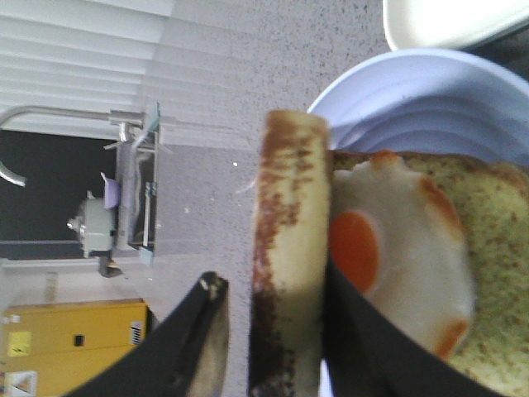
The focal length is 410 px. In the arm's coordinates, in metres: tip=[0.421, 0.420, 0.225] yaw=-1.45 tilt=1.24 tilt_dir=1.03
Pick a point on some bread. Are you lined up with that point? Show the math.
Bread: pixel (291, 212)
Where the gripper would land if lowered vertically: (447, 297)
Error right in the image: about 0.023 m (measured parallel to the ground, though from here the point appears left of the landing spot)
Error up in the image: about 0.020 m
Image right, in the arm's axes = (cos(yaw), sin(yaw)) = (cos(-1.45), sin(-1.45)) = (0.121, -0.993)
Image up, in the arm's axes = (-sin(yaw), cos(yaw)) = (0.993, 0.121)
Move = error right * image right + error up * image up = 0.023 * (0.121, -0.993) + 0.020 * (0.993, 0.121) = (0.023, -0.020) m
Target = tip + move = (0.421, 0.420) + (0.023, -0.020) = (0.444, 0.400) m
Length of the move = sqrt(0.023^2 + (-0.020)^2) = 0.030 m
Lined up (within 0.02 m)? 0.030 >= 0.02, so no
